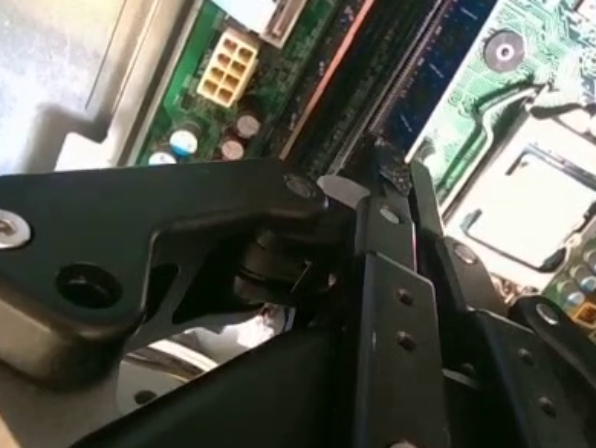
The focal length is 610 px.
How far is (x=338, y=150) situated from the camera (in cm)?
17.8

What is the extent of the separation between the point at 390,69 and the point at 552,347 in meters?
0.091

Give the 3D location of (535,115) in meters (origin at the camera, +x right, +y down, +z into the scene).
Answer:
(0.071, -0.032, 0.173)

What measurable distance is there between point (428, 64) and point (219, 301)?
0.093 m

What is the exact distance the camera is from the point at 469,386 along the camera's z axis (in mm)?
89

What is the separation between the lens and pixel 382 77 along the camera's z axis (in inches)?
6.55

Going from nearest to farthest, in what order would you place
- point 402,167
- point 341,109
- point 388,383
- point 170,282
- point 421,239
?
point 388,383, point 170,282, point 421,239, point 402,167, point 341,109

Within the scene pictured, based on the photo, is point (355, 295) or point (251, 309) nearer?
point (355, 295)

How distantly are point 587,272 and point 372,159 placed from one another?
4.04 inches

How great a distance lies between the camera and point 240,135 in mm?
173

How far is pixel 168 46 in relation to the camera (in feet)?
0.599

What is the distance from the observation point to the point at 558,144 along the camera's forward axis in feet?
0.581

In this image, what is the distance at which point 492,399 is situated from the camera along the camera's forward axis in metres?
0.084

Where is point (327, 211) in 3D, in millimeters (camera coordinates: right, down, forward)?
(6, -2, 118)

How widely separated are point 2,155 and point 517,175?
16.7cm

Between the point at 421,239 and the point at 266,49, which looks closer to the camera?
the point at 421,239

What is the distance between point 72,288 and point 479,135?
137 mm

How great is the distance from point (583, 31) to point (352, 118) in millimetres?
71

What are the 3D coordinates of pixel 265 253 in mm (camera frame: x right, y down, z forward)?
(-6, 5, 109)

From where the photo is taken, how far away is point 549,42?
16.5cm

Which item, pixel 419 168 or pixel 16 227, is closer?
pixel 16 227

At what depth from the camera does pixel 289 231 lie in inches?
4.34

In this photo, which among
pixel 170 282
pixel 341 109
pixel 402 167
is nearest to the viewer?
pixel 170 282
